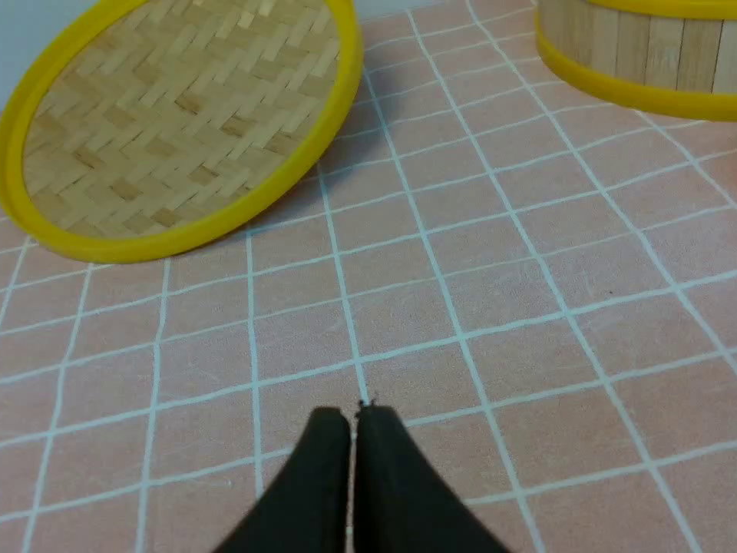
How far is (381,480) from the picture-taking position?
9.0 centimetres

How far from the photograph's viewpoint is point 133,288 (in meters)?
0.39

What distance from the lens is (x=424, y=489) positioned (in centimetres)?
8.8

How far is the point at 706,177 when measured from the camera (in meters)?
0.38

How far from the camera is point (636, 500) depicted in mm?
268

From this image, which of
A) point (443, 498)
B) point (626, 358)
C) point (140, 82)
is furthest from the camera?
point (140, 82)

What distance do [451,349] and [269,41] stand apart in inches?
10.64

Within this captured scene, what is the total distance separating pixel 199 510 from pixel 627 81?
0.33 m

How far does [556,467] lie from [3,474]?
0.23 metres

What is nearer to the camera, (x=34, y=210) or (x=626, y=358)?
(x=626, y=358)

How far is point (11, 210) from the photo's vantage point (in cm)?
42.6

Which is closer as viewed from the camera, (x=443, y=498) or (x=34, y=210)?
(x=443, y=498)

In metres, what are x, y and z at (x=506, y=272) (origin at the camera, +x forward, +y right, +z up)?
(0.379, 0.074, 0.002)

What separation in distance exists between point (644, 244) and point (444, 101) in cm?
17.6

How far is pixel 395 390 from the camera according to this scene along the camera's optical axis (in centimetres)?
31.9

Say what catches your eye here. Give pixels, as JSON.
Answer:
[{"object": "basket", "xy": [672, 61]}, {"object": "lid", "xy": [173, 123]}]

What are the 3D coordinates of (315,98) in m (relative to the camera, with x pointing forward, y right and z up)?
(0.444, -0.034, 0.114)

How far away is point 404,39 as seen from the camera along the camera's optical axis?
0.54 meters
